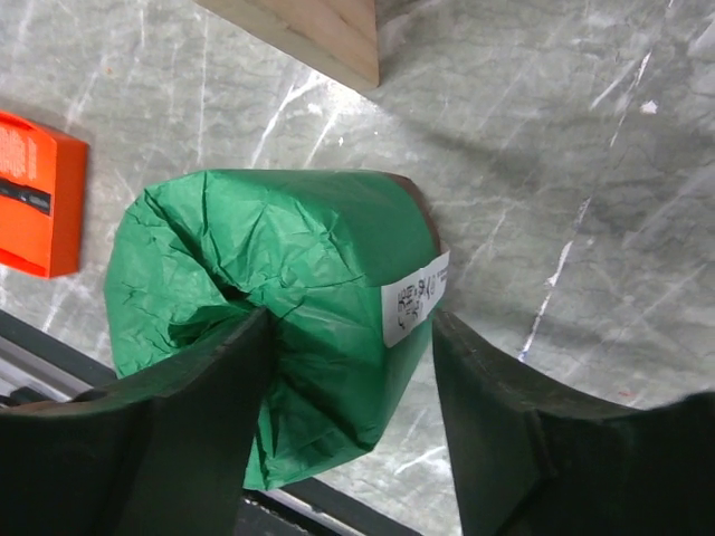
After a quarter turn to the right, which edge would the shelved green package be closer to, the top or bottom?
top
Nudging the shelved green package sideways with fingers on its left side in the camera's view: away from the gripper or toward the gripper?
toward the gripper
